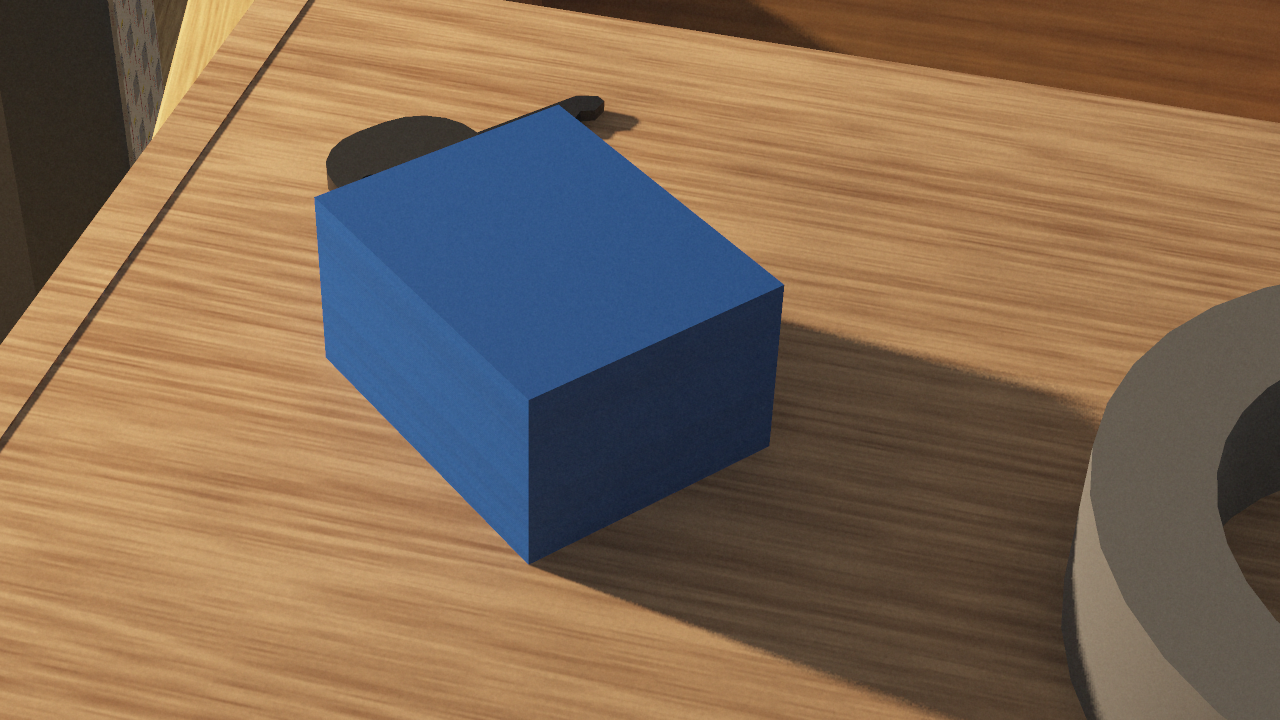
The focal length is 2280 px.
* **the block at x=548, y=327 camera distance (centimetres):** 30
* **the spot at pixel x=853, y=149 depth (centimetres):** 39
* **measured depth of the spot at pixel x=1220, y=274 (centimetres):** 36
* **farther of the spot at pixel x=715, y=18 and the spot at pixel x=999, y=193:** spot at pixel x=715, y=18
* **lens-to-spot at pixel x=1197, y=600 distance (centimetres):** 27
